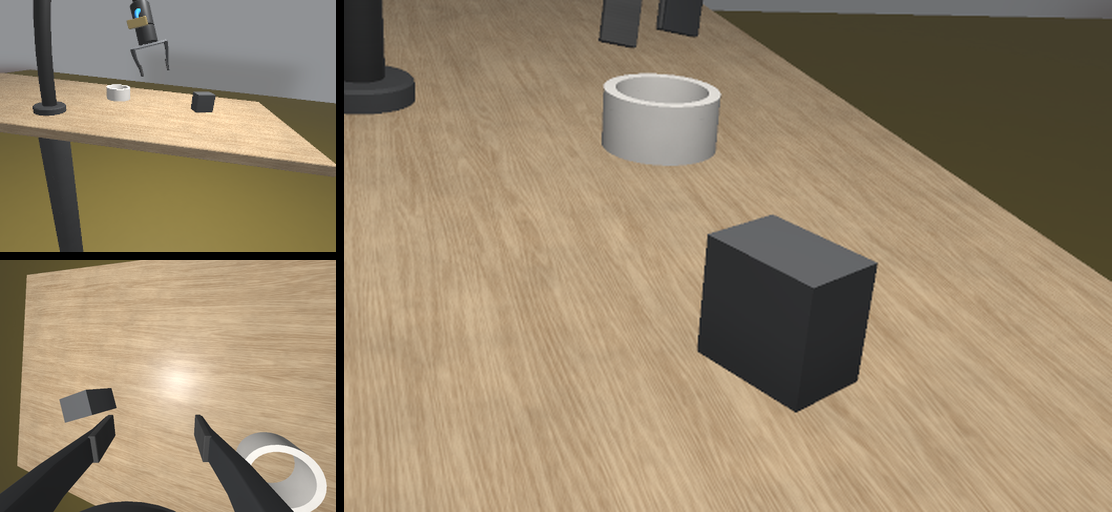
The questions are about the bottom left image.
Checking: how far is the block seen at <87, 403> from my camera right now?
(A) 106.4cm
(B) 12.3cm
(C) 25.3cm
(D) 51.9cm
C
Checking: how far is the surface at <88, 413> from my camera right now?
(A) 25.3cm
(B) 39.0cm
(C) 60.1cm
A
Checking: how far is the surface at <131, 407> from my camera right now?
(A) 30.4cm
(B) 65.6cm
A
Checking: how far is the surface at <219, 328> from my camera right now?
(A) 24.5cm
(B) 34.6cm
(C) 17.3cm
(D) 12.3cm
A
Checking: how far is the surface at <274, 386> from my camera right now?
(A) 22.3cm
(B) 45.9cm
A
Checking: how far is the surface at <158, 434> from my camera right now?
(A) 28.7cm
(B) 17.9cm
A
If I'm looking through this camera, how far away is the surface at <175, 285>?
(A) 26.6cm
(B) 39.7cm
A
